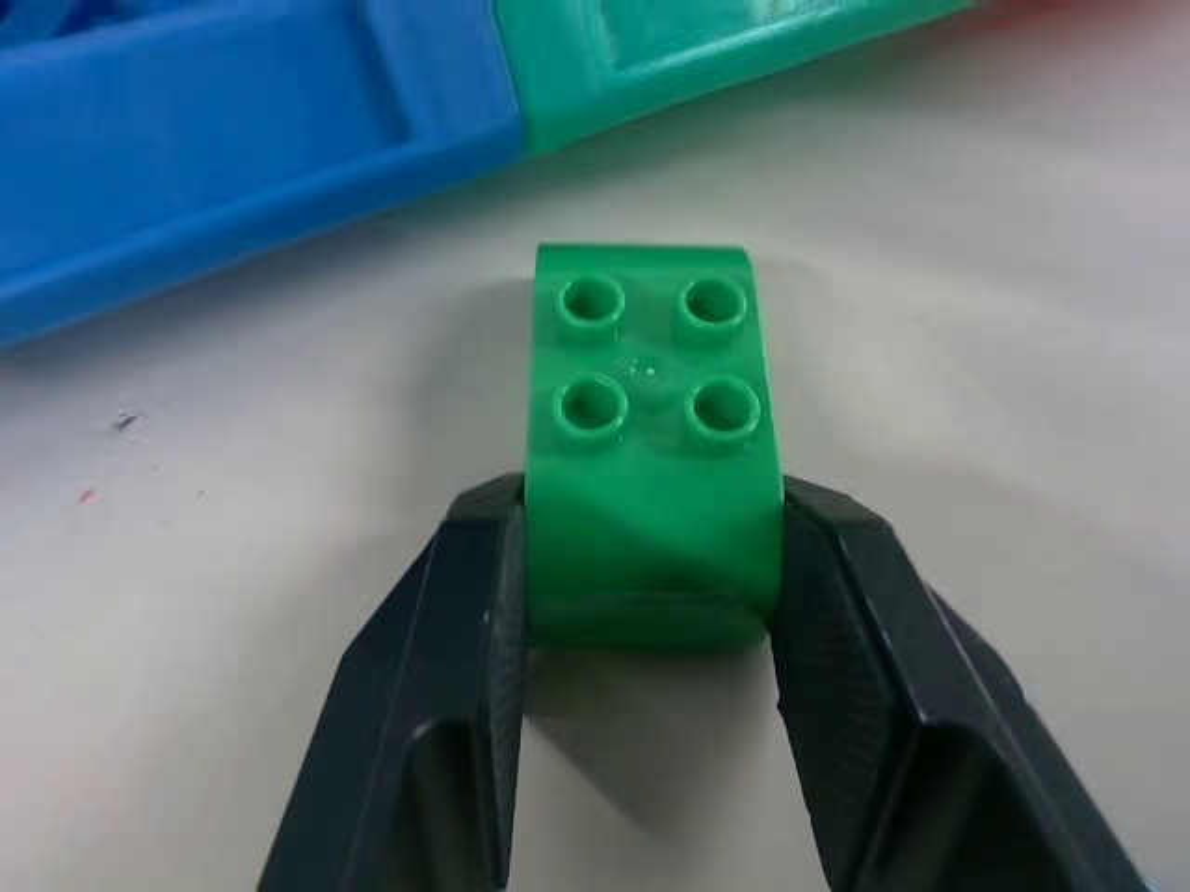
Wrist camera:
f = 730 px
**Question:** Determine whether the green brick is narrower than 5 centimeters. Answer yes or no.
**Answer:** Yes

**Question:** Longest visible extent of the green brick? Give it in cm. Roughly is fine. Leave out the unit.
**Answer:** 6

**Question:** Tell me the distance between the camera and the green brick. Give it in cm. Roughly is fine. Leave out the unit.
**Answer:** 9

